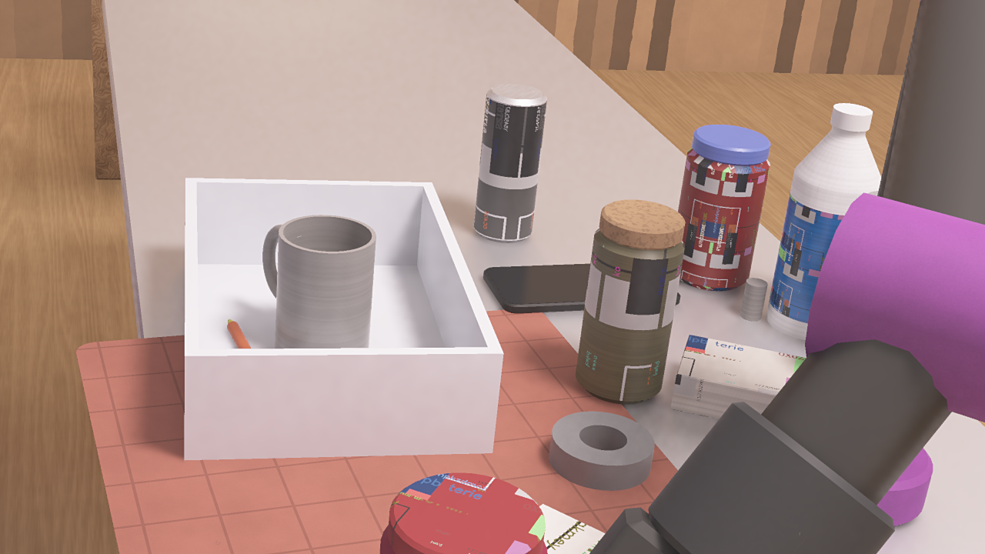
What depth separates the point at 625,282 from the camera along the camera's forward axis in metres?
0.969

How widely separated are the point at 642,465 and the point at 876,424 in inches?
16.88

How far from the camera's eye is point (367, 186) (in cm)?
115.2

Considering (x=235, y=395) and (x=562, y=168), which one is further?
(x=562, y=168)

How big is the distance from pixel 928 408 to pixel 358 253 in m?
0.552

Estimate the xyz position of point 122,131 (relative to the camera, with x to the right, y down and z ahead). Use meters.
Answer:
(-0.375, -0.147, 1.429)

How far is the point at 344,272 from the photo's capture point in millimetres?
984

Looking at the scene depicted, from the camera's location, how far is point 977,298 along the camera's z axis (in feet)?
1.570

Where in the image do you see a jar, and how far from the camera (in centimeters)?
[722,205], 117.1 centimeters

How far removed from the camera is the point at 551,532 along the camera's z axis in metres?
0.805

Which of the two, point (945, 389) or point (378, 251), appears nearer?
point (945, 389)

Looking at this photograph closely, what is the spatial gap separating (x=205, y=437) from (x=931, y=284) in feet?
1.747

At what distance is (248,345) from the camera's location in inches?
40.04

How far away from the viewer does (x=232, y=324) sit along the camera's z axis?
41.11 inches

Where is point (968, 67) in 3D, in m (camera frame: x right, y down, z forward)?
(0.207, -0.091, 0.614)

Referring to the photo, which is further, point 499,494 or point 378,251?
point 378,251

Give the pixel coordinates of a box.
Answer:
[729,376]

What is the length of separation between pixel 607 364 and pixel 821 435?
504 mm

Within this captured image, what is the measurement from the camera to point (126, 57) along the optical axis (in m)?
1.660
